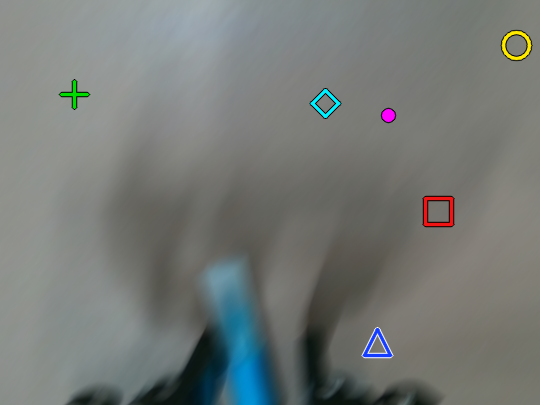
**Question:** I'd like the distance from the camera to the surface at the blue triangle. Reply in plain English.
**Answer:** The surface at the blue triangle lies at roughly 16.1 cm from the camera.

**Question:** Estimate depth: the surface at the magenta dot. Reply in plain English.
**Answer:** In this image, the depth of the surface at the magenta dot is roughly 14.4 cm.

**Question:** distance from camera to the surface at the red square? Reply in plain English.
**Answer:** The surface at the red square is at a depth of 15.2 cm.

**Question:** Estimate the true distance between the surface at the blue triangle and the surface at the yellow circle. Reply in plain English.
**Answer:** The Euclidean distance from the surface at the blue triangle to the surface at the yellow circle measures 12.5 cm.

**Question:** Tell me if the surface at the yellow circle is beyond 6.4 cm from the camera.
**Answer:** yes

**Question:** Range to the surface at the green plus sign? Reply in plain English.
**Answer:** Measured from the camera, the surface at the green plus sign is 13.5 cm away.

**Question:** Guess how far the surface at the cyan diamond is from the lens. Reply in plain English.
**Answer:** In camera coordinates, the surface at the cyan diamond has a depth of 14.1 cm.

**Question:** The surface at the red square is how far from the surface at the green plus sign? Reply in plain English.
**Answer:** Between the surface at the green plus sign and the surface at the red square, the distance is 13.6 cm.

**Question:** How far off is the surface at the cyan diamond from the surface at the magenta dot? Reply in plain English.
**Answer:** The distance separating the surface at the magenta dot and the surface at the cyan diamond is roughly 2.3 cm.

